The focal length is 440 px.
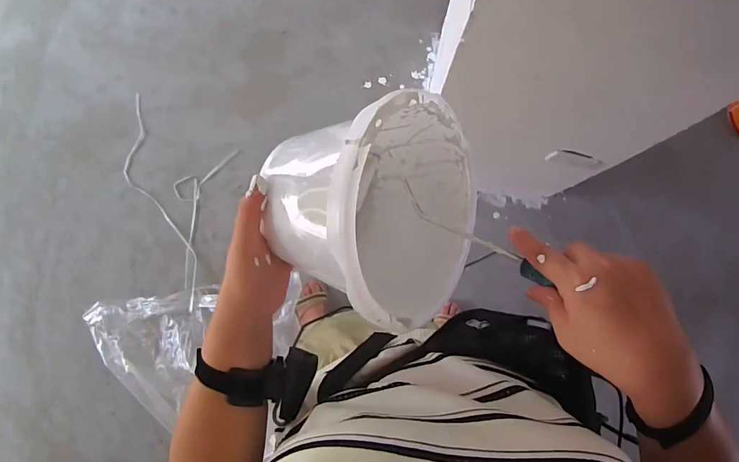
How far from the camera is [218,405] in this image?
354mm

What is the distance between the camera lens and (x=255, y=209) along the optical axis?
338mm

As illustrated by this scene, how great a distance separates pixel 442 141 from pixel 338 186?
146mm

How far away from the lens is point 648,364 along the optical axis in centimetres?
24.2

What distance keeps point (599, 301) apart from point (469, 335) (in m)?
0.173

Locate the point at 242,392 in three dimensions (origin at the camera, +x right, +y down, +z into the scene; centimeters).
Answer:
(-11.1, 14.6, 36.3)

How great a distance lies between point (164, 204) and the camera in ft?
4.602

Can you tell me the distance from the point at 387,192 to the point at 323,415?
219 mm

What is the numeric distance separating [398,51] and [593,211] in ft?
3.095

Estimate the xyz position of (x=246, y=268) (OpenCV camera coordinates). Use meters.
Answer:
(-0.098, 0.032, 0.343)

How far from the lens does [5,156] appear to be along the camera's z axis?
4.722ft

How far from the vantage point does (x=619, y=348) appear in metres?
0.250

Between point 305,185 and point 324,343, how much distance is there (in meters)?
0.336

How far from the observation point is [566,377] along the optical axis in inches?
15.71

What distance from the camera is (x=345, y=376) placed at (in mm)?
420

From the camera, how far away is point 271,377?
1.263ft

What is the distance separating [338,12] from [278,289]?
4.736ft

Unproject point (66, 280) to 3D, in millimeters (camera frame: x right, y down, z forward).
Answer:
(-1171, 237, 1409)
